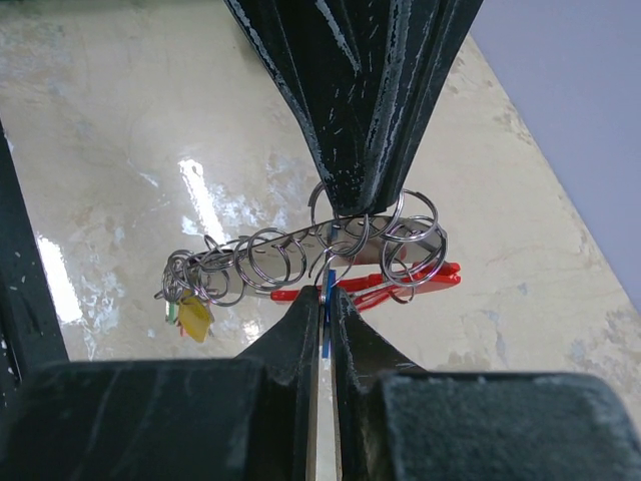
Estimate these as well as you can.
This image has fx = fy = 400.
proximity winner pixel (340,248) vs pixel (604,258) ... pixel (340,248)
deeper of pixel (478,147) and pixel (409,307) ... pixel (478,147)
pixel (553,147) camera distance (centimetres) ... 63.1
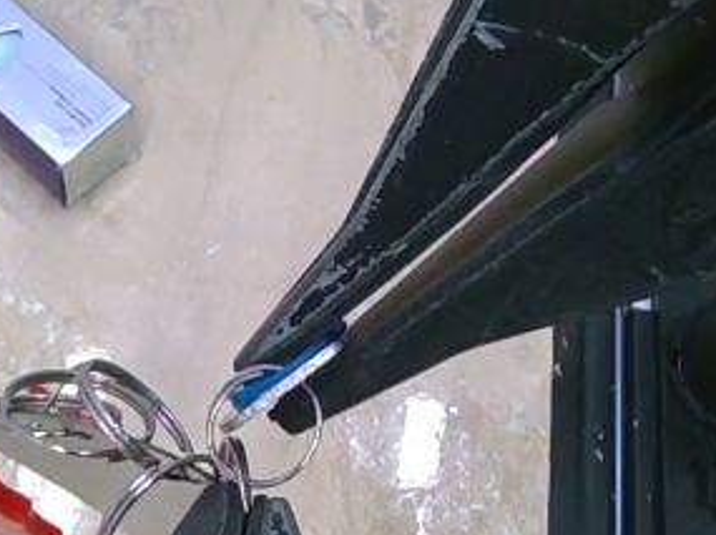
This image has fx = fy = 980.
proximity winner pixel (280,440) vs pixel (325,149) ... pixel (280,440)
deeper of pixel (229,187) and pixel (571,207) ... pixel (229,187)
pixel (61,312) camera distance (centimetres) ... 45.1
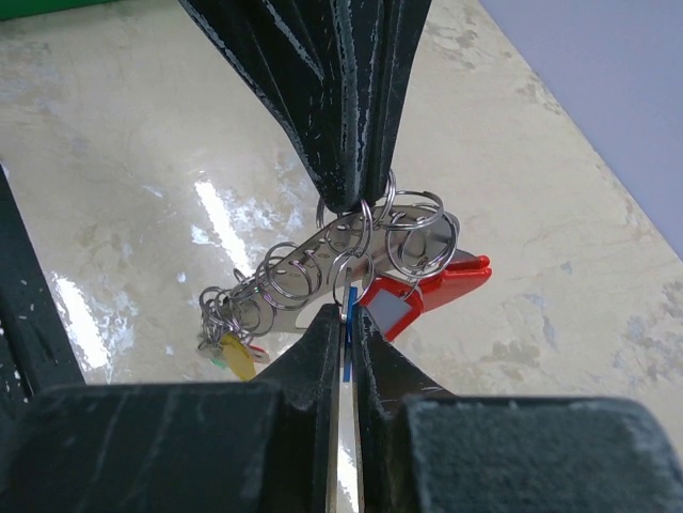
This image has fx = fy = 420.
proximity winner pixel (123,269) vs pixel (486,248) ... pixel (123,269)
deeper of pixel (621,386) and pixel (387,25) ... pixel (621,386)
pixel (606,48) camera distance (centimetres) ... 55.9
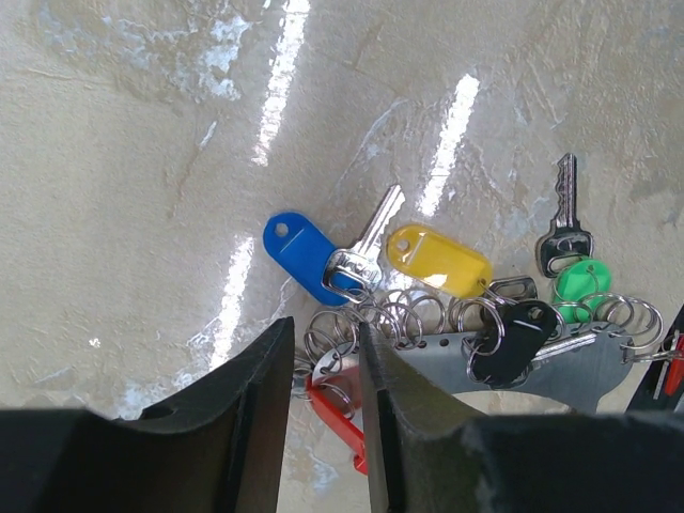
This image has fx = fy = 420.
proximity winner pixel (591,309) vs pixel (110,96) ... pixel (110,96)
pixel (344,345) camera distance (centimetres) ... 18.9
